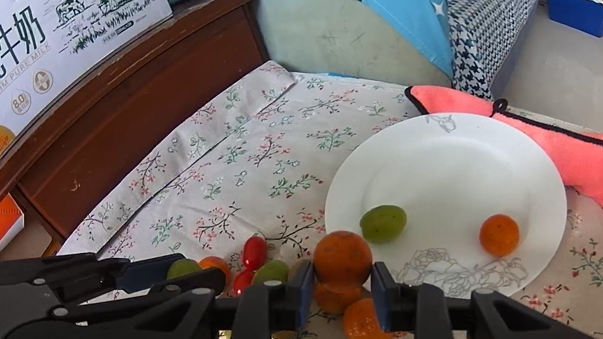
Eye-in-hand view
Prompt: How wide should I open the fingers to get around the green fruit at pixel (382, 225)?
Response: 35 millimeters.

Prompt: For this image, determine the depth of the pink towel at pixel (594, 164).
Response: 210 millimeters.

